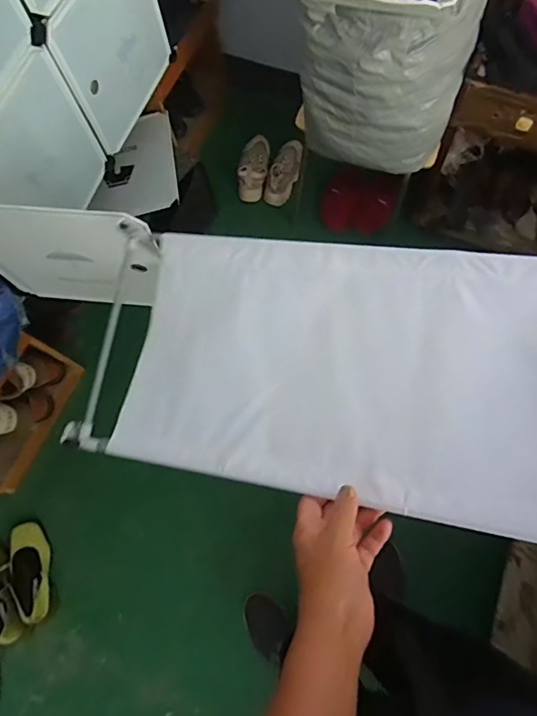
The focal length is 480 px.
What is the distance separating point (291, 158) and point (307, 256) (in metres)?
1.271

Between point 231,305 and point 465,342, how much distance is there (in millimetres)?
275

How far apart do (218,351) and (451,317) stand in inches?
10.77

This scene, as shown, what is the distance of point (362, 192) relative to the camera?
1.602 metres

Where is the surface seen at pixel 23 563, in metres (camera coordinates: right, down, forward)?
(-0.661, 0.547, 1.402)

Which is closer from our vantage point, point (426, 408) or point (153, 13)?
point (426, 408)

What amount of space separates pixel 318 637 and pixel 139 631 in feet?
3.697

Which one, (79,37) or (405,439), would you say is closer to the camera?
(405,439)

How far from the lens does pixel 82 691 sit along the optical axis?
131.9cm

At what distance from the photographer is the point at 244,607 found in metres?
1.351

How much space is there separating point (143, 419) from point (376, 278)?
323mm

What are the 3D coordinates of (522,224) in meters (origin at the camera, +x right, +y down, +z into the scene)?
(0.829, -0.436, 1.513)

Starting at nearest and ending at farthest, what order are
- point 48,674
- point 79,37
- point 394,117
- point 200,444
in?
point 200,444 < point 79,37 < point 394,117 < point 48,674

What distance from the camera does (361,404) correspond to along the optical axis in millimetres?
546

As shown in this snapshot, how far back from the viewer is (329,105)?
3.460ft

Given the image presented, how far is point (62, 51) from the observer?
34.55 inches

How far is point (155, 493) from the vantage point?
1.398 meters

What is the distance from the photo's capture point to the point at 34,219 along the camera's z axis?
30.66 inches

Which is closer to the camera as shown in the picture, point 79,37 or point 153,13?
point 79,37

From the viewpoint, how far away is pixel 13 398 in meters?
1.341

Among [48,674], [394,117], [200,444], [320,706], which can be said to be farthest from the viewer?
[48,674]

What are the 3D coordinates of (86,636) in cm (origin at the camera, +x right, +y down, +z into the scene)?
(-48.1, 73.0, 139.1)

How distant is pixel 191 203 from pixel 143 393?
101.5cm
